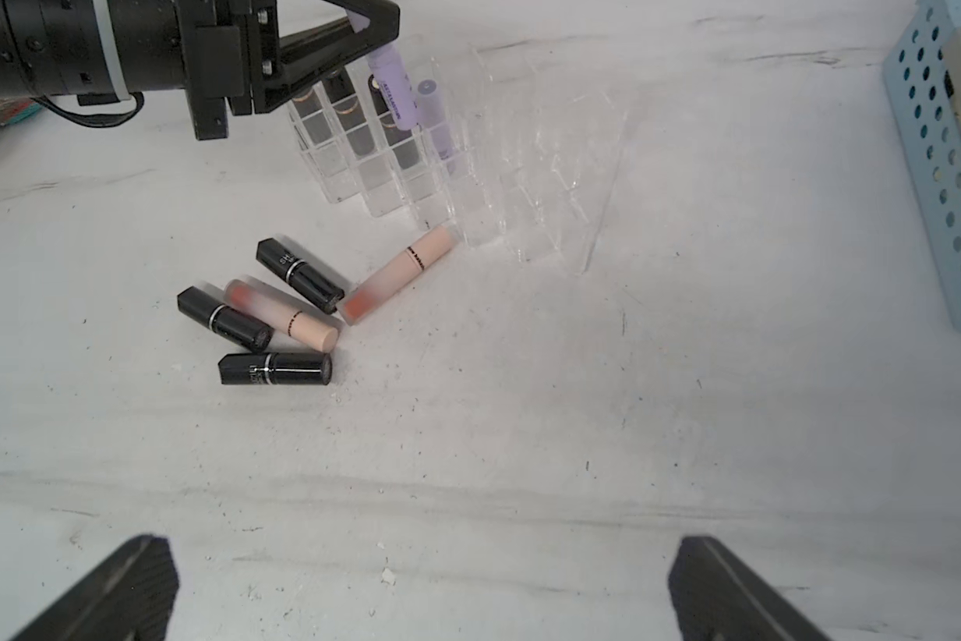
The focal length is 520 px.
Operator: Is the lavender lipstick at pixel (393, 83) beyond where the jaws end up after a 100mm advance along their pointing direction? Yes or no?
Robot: Yes
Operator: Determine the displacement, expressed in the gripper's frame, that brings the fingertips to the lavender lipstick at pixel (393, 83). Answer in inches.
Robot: Left: 0.8in; up: 1.5in; forward: 10.4in
